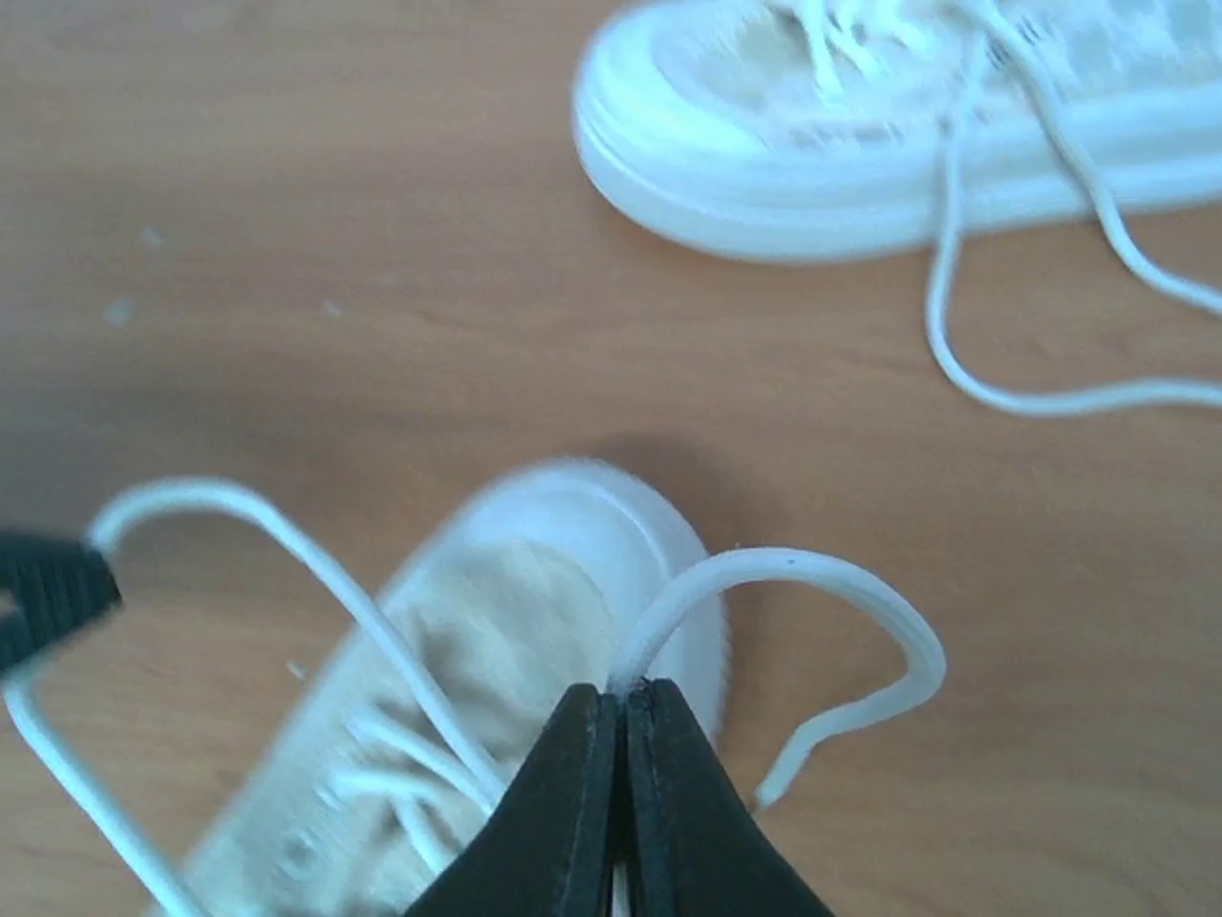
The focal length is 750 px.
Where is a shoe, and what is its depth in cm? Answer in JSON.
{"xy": [791, 132], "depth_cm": 23.6}
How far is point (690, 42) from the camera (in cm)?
25.7
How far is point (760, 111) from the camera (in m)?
0.240
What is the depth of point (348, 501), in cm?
26.4
